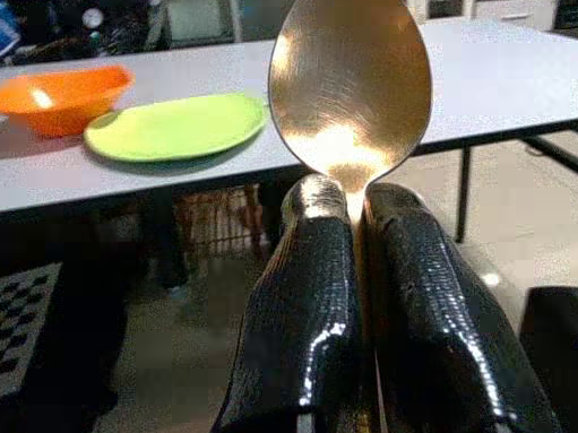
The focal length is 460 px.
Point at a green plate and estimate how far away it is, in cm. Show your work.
Position in the image: (205, 124)
Edge pixels: (88, 143), (263, 116)
Size in the image = sqrt((263 - 88)^2 + (143 - 116)^2) = 177 px
Real size: about 20.0 cm
Depth = focal length * real size / size in the image = 460 * 20.0 / 177 = 52.0 cm
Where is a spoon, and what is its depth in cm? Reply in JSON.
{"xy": [351, 85], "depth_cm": 12.2}
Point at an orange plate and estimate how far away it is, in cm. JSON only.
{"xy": [51, 95], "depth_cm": 62.5}
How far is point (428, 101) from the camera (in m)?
0.123
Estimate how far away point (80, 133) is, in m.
0.564
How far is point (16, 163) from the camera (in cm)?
49.4
